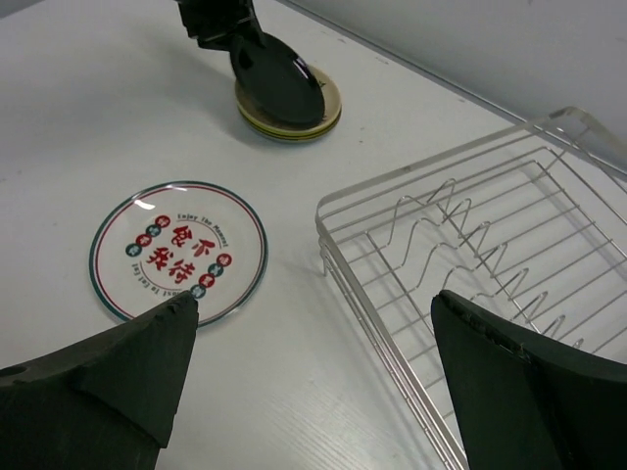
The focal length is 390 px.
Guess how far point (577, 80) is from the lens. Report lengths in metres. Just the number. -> 0.577
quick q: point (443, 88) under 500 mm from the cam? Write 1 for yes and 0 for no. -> 0
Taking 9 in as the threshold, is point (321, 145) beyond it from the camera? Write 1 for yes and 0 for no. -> 1
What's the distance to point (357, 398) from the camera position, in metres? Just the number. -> 0.371
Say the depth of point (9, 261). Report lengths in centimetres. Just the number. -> 38.8
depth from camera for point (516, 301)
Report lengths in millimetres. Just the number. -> 450
